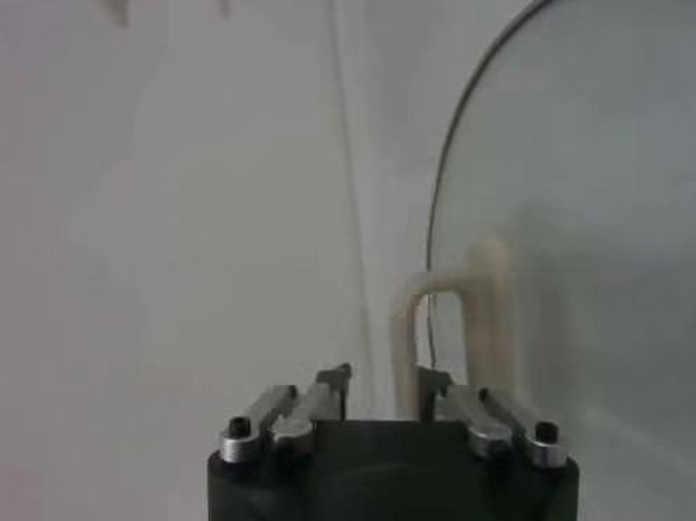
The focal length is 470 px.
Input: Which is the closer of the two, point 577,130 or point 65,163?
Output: point 577,130
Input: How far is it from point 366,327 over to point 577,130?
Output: 44.1 cm
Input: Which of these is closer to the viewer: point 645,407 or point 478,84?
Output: point 645,407
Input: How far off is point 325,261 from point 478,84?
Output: 35.7 cm
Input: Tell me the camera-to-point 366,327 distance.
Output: 60.1 cm
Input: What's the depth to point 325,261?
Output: 58.6 cm
